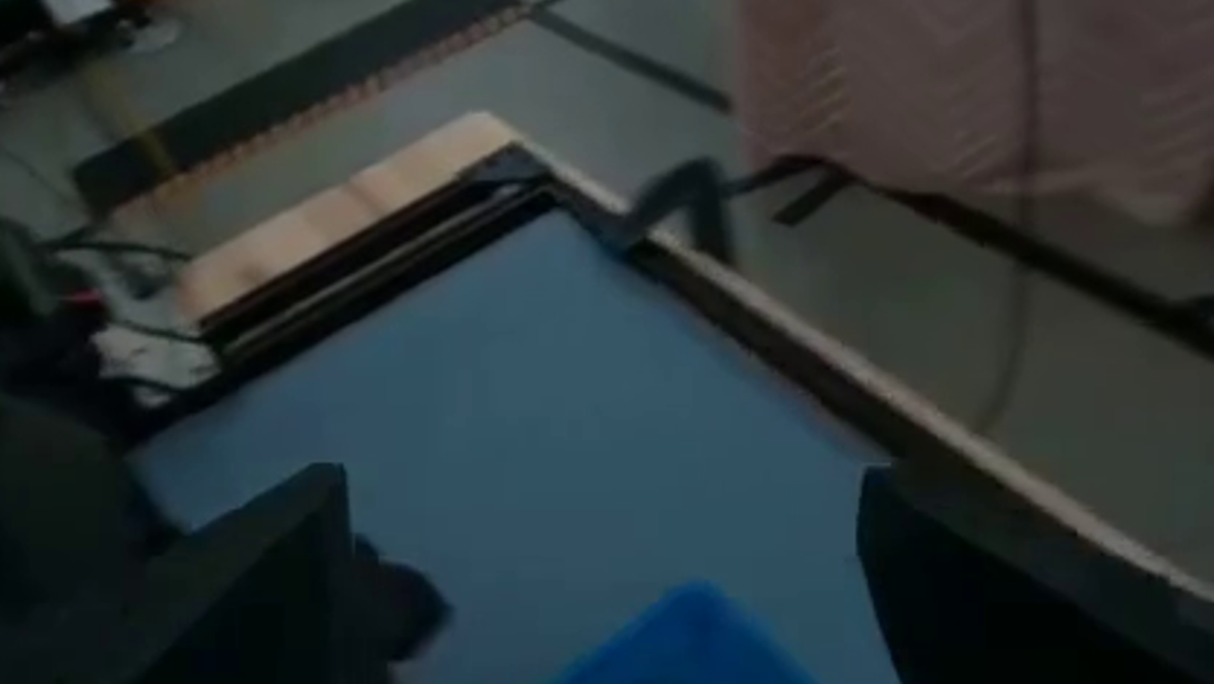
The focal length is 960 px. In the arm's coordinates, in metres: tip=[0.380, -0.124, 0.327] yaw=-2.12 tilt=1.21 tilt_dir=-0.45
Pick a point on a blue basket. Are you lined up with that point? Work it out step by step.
Blue basket: pixel (697, 650)
Spot straight below the gripper: below the image
Offset right in the image ≈ -0.010 m
Offset up in the image ≈ 0.153 m
Image right, in the arm's axes = (cos(yaw), sin(yaw)) = (cos(-2.12), sin(-2.12)) = (-0.522, -0.853)
Image up, in the arm's axes = (-sin(yaw), cos(yaw)) = (0.853, -0.522)
Move = offset right × image right + offset up × image up = -0.010 × (-0.522, -0.853) + 0.153 × (0.853, -0.522) = (0.136, -0.071) m
Goal = tip + move = (0.380, -0.124) + (0.136, -0.071) = (0.516, -0.195) m
Distance to move = √(0.136² + (-0.071)²) = 0.153 m
Lined up (within 0.02 m)? 0.153 ≥ 0.02, so no
